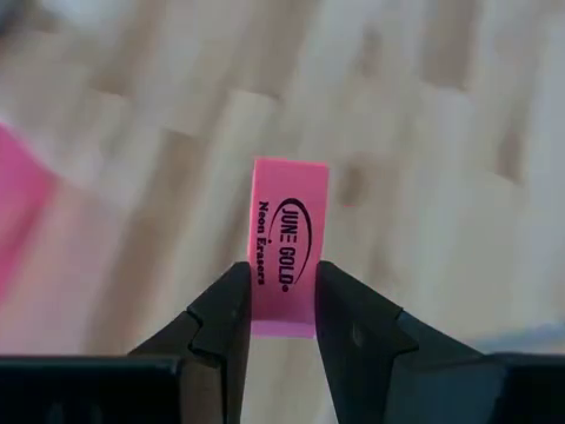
Measured from the camera, the pink eraser at 288,243 is 0.10 meters away.
The surface at 343,360 lies at roughly 0.08 meters from the camera.
Between the surface at 425,212 and the surface at 172,340, the more distant from the lens is the surface at 425,212.
